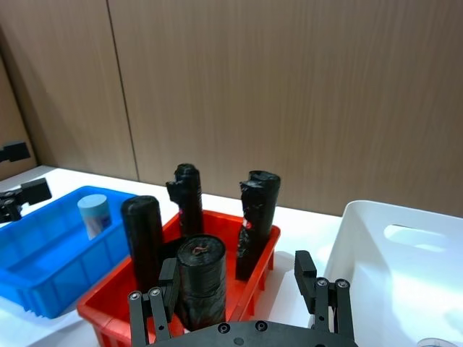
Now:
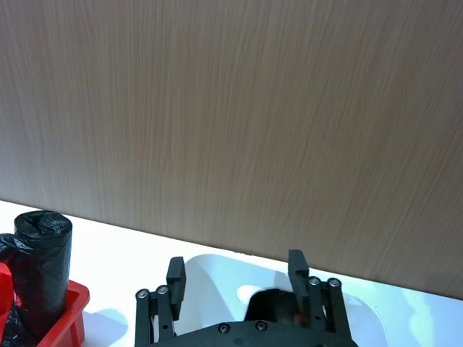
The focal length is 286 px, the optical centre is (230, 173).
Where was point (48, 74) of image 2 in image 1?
[225, 93]
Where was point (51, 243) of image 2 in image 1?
[273, 185]
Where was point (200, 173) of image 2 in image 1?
[336, 155]
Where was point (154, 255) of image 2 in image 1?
[300, 222]
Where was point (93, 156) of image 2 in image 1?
[252, 149]
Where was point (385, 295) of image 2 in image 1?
out of view
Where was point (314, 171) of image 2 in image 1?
[437, 145]
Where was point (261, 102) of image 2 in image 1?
[388, 94]
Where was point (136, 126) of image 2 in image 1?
[286, 123]
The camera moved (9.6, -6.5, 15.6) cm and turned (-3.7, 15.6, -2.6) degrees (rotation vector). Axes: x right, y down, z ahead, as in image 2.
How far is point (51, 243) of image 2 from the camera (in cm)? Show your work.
Match in image 1: (273, 185)
Lens distortion: small
Corrected for the turn = (273, 185) rotated by (3.7, -15.6, 2.6) degrees = (194, 167)
Disparity in x = 194 - 51 = 143 px
Pixels from centre = 194 - 230 = -36 px
Depth = (focal length * move right - pixels from centre * move ahead) / disparity = (286 * 9.6 - (-36) * 15.6) / 143 = (2745.6 - (-561.6)) / 143 = 3307.2 / 143 = 23.1 cm
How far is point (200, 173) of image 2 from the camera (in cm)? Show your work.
Match in image 1: (336, 155)
Lens distortion: small
Corrected for the turn = (336, 155) rotated by (3.7, -15.6, 2.6) degrees = (255, 141)
Disparity in x = 255 - 200 = 55 px
Pixels from centre = 255 - 230 = 25 px
Depth = (focal length * move right - pixels from centre * move ahead) / disparity = (286 * 9.6 - 25 * 15.6) / 55 = (2745.6 - 390) / 55 = 2355.6 / 55 = 42.8 cm
